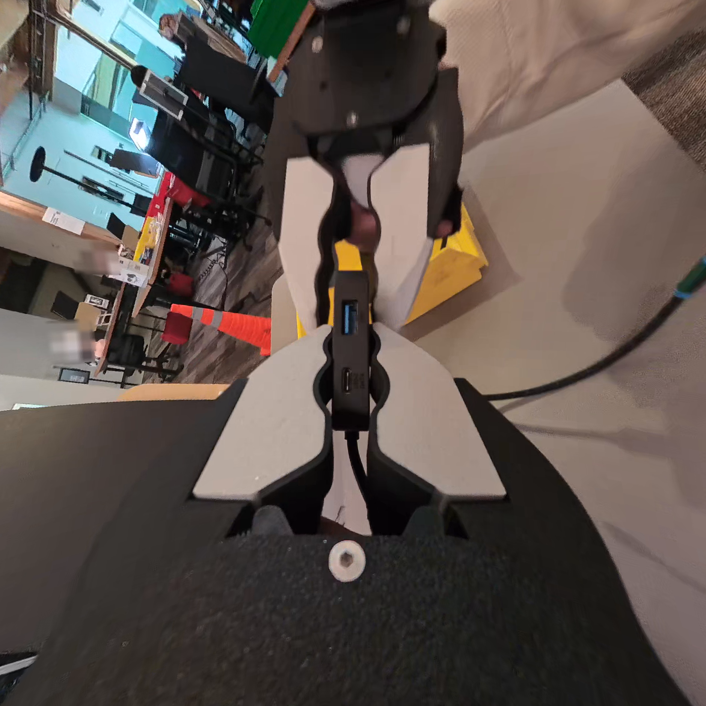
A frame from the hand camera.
Prompt: Please tell me whether point (x=113, y=47) or point (x=187, y=194) is farther from the camera.
Response: point (x=113, y=47)

Prompt: Say how much deeper point (x=221, y=59) sits than point (x=550, y=316). Report lengths in inches.
Response: 54.3

Prompt: Please tell me the depth of point (x=656, y=256) as seen from the camera. Report lengths in inches.
Response: 10.7

Prompt: From this vantage point, how far off is point (x=95, y=497)? Report lengths in inches.
Response: 16.3

Prompt: What depth does the camera see point (x=497, y=241) at? Report lengths in inches.
Response: 15.4

Prompt: Could you tell me how far apart point (x=497, y=241) and point (x=187, y=194) really are? Report lengths in inches.
Response: 118.6

